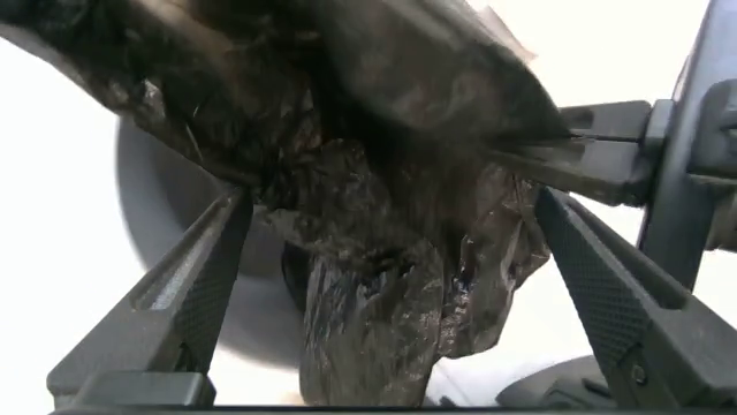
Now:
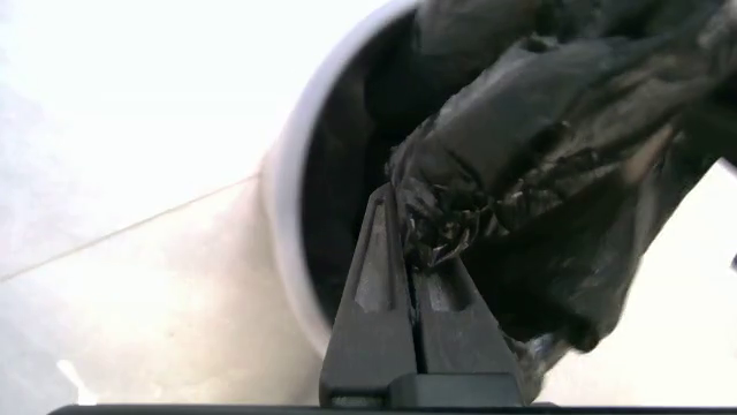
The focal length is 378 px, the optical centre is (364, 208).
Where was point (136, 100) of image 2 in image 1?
[70, 171]
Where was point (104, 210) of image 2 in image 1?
[67, 278]
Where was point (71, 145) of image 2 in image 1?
[22, 227]
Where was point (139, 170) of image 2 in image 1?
[90, 232]
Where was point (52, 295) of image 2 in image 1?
[40, 369]
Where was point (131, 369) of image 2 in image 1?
out of view
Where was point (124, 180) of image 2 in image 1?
[79, 245]
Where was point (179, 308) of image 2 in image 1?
hidden
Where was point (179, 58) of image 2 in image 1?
[98, 122]
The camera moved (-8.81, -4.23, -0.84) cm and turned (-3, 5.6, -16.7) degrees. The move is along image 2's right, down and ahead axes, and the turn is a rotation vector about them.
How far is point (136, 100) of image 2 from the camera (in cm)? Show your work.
Match in image 1: (70, 171)
Lens distortion: small
Without the rotation = (70, 171) rotated by (3, -5.6, 16.7) degrees = (31, 50)
Parallax in x = 31 - 136 = -105 px
Pixels from centre = 31 - 364 = -333 px
Depth = (focal length * move right - pixels from centre * move ahead) / parallax = (378 * (-8.81) - (-333) * (-0.84)) / (-105) = (-3330.18 - 279.72) / (-105) = -3609.9 / (-105) = 34.4 cm
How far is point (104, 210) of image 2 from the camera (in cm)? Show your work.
Match in image 1: (67, 278)
Lens distortion: small
Without the rotation = (67, 278) rotated by (3, -5.6, 16.7) degrees = (-2, 162)
Parallax in x = -2 - 104 = -106 px
Pixels from centre = -2 - 364 = -366 px
Depth = (focal length * move right - pixels from centre * move ahead) / parallax = (378 * (-8.81) - (-366) * (-0.84)) / (-106) = (-3330.18 - 307.44) / (-106) = -3637.62 / (-106) = 34.3 cm
